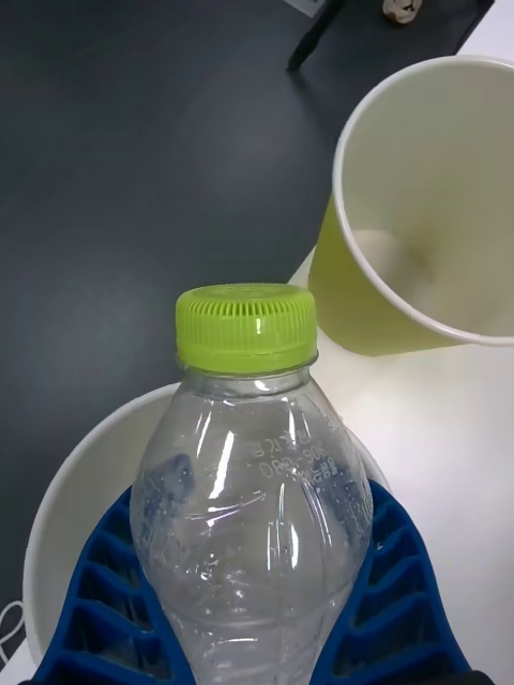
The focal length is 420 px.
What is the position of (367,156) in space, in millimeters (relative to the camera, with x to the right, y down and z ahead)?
(92, -154, 344)

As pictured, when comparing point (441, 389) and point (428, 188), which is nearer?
point (428, 188)

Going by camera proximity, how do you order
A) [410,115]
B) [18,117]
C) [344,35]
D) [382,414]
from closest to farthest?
1. [410,115]
2. [382,414]
3. [18,117]
4. [344,35]

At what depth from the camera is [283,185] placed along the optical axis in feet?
3.445

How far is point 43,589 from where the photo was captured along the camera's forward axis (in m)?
0.224

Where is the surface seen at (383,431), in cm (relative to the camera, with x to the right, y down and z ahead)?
(14.7, 10.0, 48.0)

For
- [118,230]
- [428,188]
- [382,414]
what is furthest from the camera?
[118,230]

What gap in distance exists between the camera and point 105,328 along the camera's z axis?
0.939 metres

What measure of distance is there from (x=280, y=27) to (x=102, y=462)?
1.316 m

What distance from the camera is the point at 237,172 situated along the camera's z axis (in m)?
1.053

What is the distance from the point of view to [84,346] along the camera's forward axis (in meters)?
0.926

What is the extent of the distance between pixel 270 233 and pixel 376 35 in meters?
0.679

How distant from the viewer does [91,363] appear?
36.10 inches

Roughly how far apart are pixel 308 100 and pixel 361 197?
33.38 inches

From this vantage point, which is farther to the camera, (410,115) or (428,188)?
(428,188)

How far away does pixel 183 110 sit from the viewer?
3.501 feet

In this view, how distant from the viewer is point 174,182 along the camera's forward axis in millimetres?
1022

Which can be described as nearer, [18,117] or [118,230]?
[118,230]

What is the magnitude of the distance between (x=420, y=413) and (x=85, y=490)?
0.375 meters

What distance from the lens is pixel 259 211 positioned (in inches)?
40.78

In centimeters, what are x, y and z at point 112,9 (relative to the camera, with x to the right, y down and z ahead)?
(-39.1, -92.4, 114.7)

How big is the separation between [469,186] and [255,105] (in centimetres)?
88.2

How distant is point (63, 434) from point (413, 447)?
710 mm
